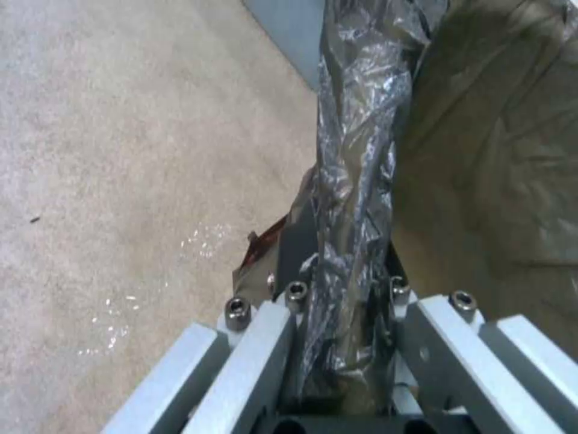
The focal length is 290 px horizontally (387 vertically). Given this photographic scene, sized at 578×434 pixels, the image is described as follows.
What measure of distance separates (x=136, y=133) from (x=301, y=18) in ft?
1.194

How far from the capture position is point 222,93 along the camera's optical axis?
1.895 feet

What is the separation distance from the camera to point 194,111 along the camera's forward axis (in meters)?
0.538

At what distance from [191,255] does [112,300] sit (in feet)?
0.353

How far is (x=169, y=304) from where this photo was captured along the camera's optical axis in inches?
15.69

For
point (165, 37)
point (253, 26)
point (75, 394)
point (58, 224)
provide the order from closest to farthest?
point (75, 394) → point (58, 224) → point (165, 37) → point (253, 26)

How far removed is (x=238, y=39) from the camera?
652mm

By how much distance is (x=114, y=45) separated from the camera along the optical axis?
1.742 ft

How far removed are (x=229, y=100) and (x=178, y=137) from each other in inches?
4.92

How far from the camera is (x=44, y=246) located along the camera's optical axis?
0.373 m

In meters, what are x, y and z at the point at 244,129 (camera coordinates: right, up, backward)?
(-0.084, 0.133, -0.565)

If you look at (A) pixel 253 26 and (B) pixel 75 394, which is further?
(A) pixel 253 26

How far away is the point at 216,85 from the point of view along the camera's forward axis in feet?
1.903

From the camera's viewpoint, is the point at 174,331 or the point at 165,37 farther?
the point at 165,37

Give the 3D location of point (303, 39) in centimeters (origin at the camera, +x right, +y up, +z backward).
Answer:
(3.3, 29.0, -62.3)

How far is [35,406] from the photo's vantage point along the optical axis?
31.4cm

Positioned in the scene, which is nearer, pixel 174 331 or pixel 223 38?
pixel 174 331

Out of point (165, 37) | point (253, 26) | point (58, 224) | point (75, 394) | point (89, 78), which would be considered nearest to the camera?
point (75, 394)

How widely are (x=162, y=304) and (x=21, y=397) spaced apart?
0.152m

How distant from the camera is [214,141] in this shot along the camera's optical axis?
0.528 metres

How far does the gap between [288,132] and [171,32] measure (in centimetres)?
28.2

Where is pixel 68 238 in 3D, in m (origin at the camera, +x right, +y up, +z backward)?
(-0.289, -0.016, -0.386)

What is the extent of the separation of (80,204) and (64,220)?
2.5 cm
